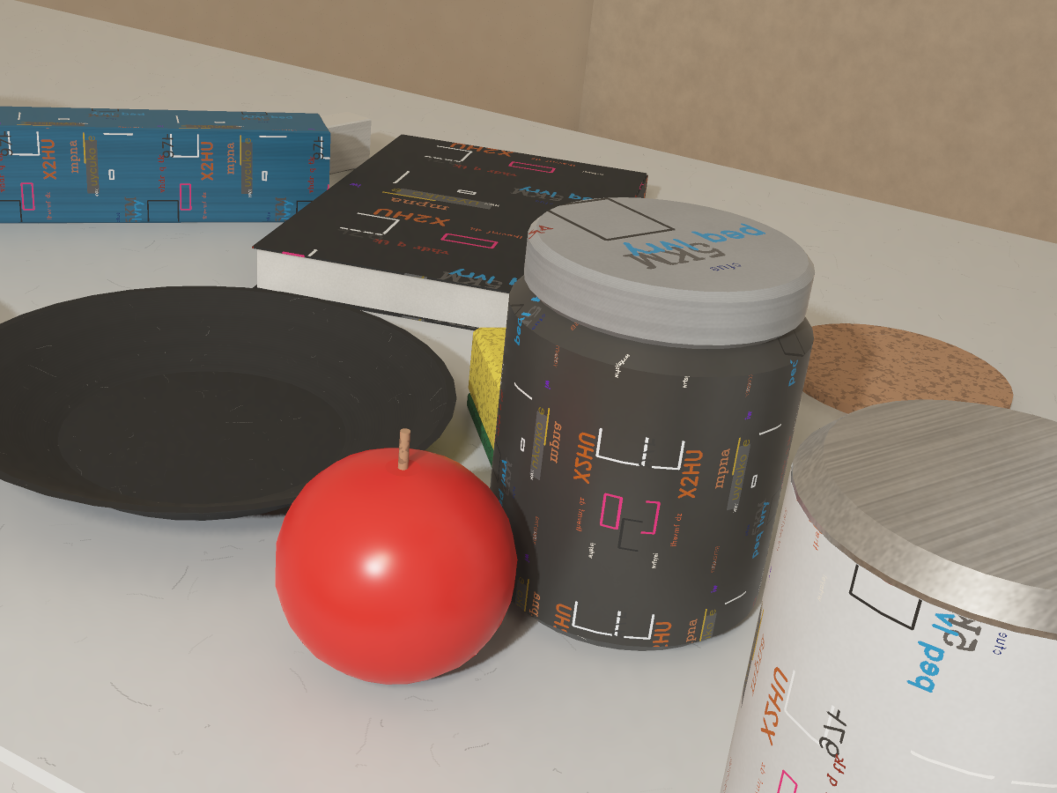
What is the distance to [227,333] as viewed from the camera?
479 mm

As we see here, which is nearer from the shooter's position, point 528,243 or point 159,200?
point 528,243

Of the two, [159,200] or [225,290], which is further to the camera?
[159,200]

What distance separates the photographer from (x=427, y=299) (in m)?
0.536

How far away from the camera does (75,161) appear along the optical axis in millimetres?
589

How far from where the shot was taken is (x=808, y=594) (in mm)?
190

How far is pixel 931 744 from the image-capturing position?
0.588 feet

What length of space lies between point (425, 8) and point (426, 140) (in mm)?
3048

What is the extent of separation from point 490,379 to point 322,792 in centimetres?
17.3

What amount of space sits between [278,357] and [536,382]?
0.177m

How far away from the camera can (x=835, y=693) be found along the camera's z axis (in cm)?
18.8

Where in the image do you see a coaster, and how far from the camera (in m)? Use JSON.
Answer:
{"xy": [896, 369], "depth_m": 0.533}

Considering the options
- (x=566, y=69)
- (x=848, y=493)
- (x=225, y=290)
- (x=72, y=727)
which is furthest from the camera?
(x=566, y=69)

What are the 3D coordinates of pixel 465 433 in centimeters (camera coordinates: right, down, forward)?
(-2.2, 1.3, 45.3)

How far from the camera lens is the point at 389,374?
1.491 ft

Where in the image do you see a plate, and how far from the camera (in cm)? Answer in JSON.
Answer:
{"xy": [206, 397], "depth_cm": 44.8}

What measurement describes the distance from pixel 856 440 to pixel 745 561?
0.476ft

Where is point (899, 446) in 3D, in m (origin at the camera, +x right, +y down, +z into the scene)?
(0.059, 0.008, 0.203)

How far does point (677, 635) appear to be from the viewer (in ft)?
1.121
